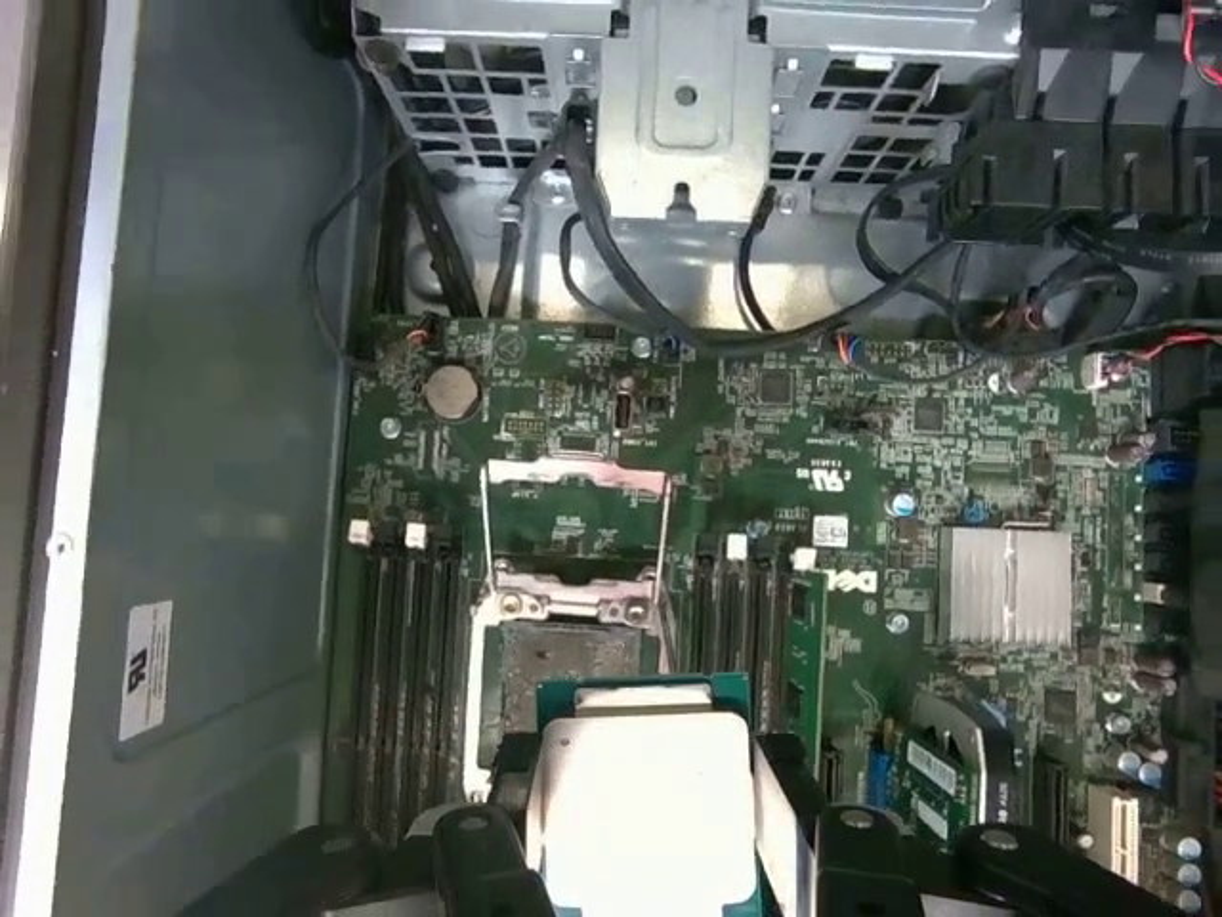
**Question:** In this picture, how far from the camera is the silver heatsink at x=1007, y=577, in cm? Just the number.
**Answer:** 27

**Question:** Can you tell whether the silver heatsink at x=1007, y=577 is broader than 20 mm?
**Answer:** Yes.

